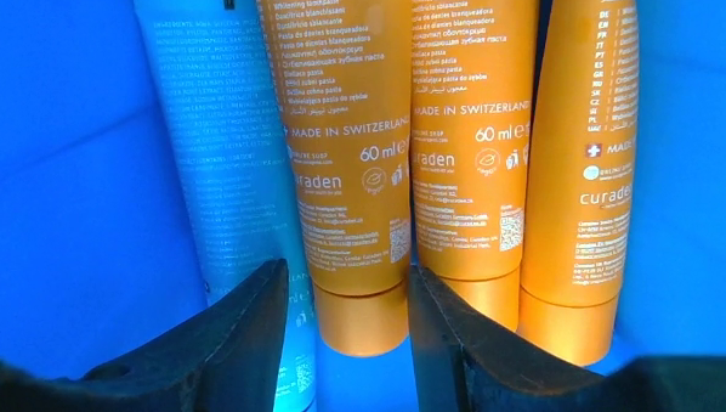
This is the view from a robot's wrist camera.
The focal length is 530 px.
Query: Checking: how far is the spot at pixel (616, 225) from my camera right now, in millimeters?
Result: About 144mm.
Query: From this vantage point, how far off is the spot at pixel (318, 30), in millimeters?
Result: About 112mm.
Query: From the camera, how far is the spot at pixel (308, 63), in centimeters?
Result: About 11.6cm.
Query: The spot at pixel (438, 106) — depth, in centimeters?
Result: About 12.8cm.
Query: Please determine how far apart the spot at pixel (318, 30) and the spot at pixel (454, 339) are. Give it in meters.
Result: About 0.069m.
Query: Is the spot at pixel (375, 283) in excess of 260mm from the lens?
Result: No.
